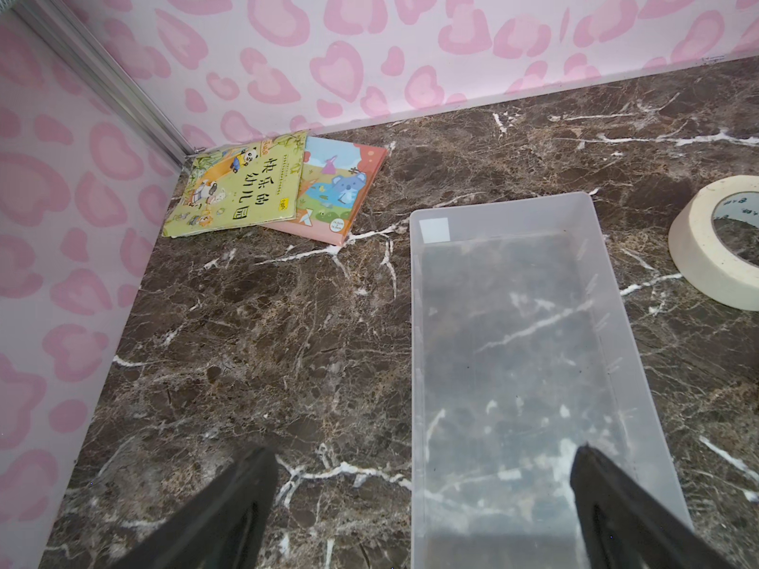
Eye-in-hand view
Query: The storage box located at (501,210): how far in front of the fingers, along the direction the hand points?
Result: 0.248 m
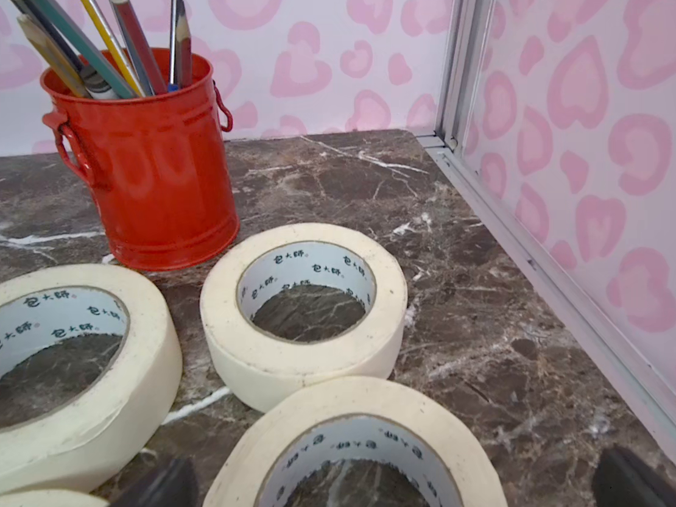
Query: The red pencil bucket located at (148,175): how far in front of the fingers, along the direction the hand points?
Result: 0.178 m
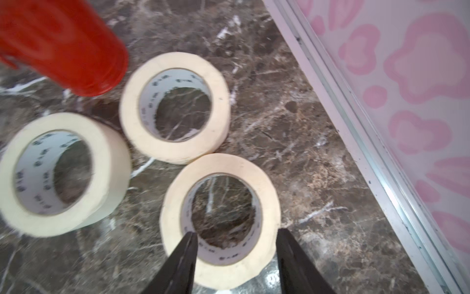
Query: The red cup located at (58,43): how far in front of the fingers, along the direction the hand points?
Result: 0.109 m
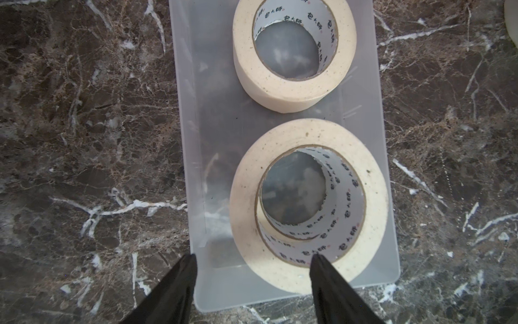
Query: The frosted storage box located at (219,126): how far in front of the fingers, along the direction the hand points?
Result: 0.131 m
